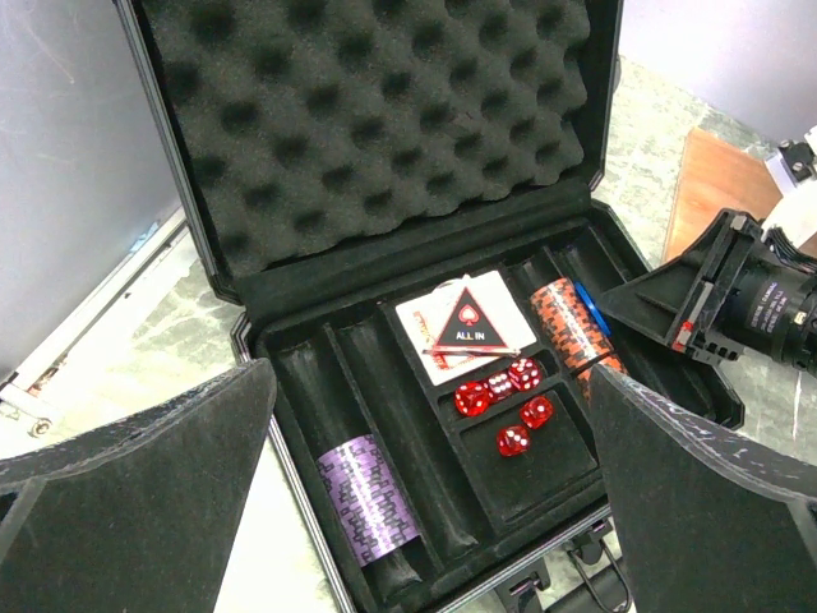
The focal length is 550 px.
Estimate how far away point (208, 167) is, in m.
0.314
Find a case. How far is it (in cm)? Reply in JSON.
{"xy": [383, 127], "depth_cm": 36.0}
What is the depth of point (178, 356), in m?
0.374
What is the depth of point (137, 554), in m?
0.086
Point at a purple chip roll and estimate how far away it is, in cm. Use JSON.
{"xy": [360, 485], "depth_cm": 32.4}
